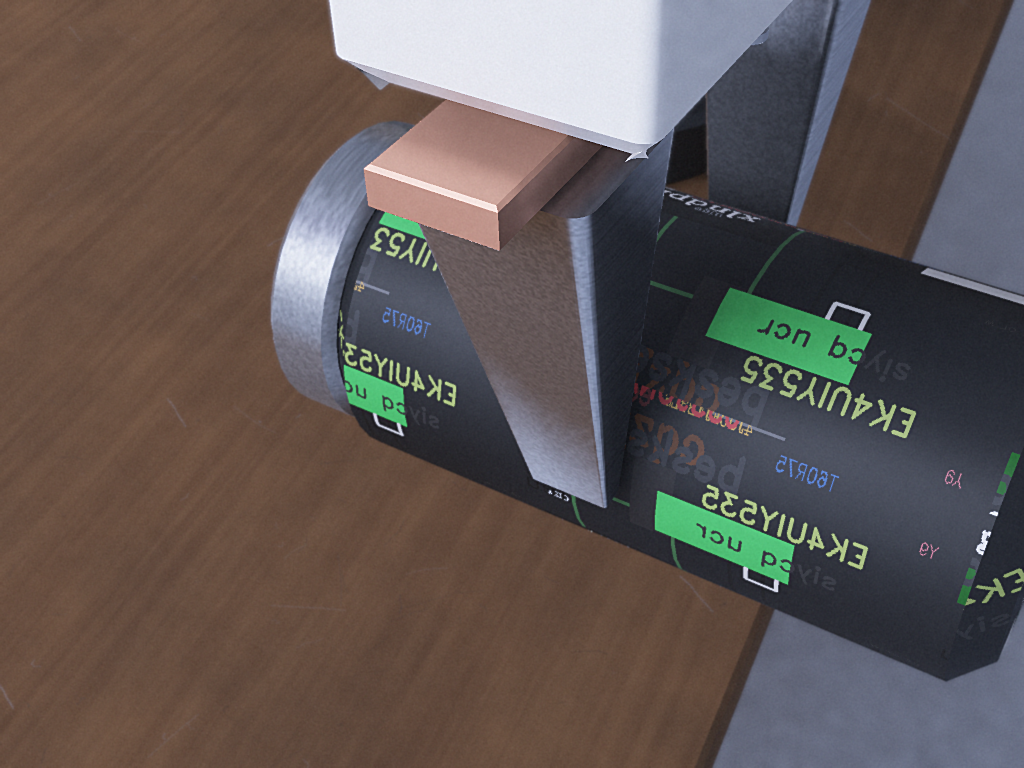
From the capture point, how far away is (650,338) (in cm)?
21.2

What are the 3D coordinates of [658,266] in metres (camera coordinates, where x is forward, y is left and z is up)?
(0.217, -0.023, 0.019)

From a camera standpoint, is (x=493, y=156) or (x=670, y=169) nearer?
(x=493, y=156)

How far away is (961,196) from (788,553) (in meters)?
1.618

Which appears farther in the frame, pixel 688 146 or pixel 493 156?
pixel 688 146

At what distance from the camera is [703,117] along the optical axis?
0.589 metres

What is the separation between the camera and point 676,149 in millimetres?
592

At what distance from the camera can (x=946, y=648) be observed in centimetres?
20.1

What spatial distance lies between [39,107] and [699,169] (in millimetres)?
322

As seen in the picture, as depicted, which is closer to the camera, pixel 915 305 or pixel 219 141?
pixel 915 305

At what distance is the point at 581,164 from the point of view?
16.0 cm

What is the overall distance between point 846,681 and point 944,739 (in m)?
0.095

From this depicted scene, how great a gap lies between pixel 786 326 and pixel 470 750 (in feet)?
0.805

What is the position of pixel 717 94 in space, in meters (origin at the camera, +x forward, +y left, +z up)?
(0.239, -0.036, 0.051)

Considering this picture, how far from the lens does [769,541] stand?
20.8cm

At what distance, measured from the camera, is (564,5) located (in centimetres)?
13.8

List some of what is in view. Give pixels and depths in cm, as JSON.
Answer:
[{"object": "jar", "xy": [747, 417], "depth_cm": 20.5}]

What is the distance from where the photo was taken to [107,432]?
1.674ft
